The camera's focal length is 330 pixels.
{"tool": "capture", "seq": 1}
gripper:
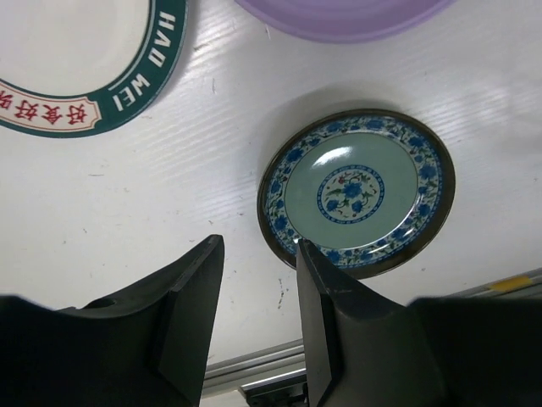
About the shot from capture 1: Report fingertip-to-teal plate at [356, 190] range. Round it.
14 centimetres
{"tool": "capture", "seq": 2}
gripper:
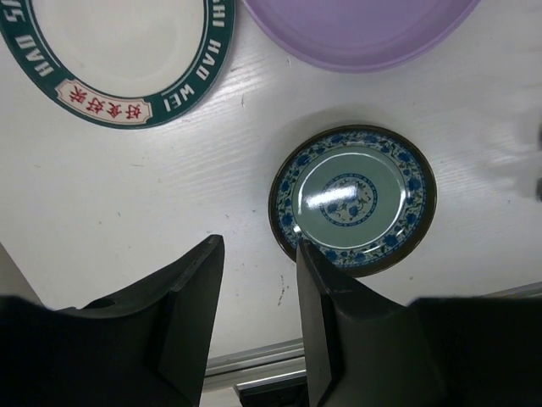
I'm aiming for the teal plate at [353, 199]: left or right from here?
right
